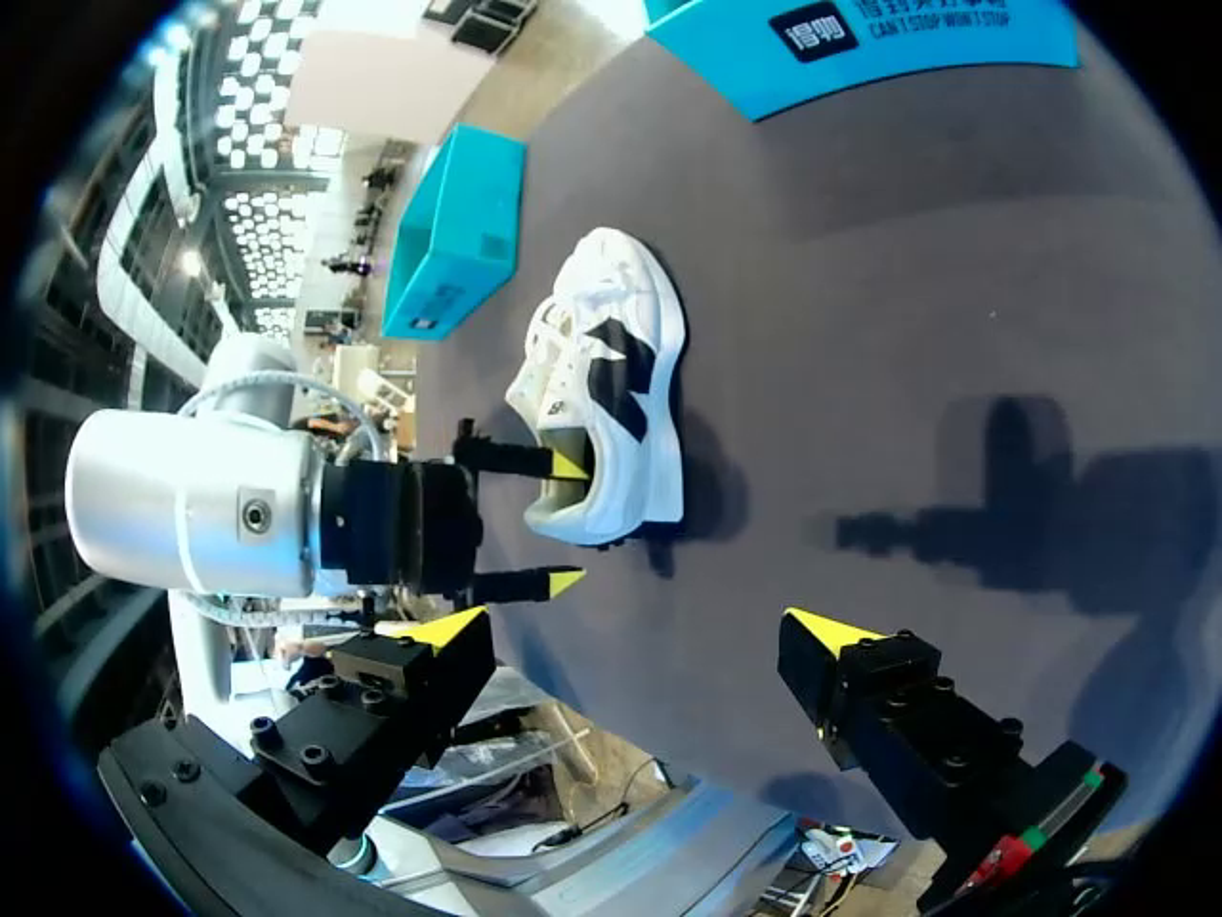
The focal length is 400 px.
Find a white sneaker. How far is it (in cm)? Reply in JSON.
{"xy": [604, 342], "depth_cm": 29.6}
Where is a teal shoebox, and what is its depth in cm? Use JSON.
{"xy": [455, 243], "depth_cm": 46.0}
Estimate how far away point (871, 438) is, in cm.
22.9
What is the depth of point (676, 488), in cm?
32.5
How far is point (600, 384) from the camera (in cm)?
28.4
